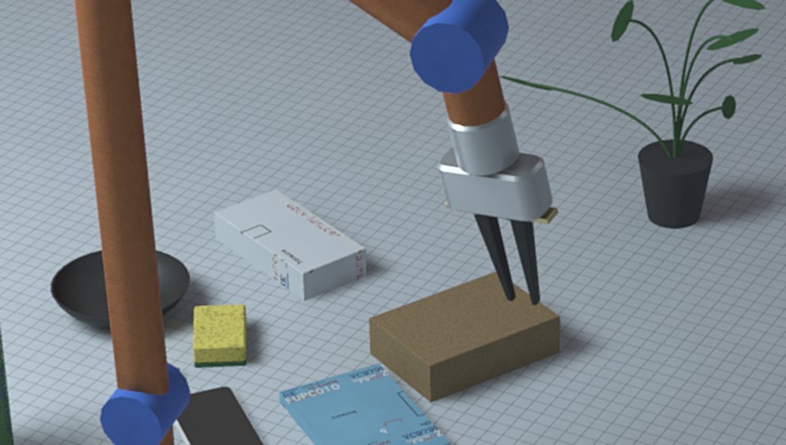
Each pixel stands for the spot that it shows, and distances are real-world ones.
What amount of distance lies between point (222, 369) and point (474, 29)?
85.2 centimetres

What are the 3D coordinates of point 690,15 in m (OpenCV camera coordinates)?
(0.408, -0.284, 3.723)

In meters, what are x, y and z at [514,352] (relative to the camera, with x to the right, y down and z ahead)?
(0.132, 0.141, 2.950)

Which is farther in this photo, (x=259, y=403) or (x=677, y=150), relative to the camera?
(x=677, y=150)

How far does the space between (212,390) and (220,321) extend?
11.2 cm

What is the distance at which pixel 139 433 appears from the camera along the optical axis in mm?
2592

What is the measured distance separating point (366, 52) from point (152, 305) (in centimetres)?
116.2

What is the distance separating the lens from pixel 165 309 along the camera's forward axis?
302.8cm

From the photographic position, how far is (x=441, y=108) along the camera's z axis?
350.1cm

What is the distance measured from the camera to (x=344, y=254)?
311.4 cm

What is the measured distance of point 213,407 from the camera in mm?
2899

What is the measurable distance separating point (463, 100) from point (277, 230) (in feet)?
3.017

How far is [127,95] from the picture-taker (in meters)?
2.434

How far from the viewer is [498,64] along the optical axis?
11.838ft

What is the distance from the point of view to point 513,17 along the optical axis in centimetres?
373.2

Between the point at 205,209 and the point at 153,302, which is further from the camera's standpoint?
the point at 205,209

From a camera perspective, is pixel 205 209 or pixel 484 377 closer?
pixel 484 377
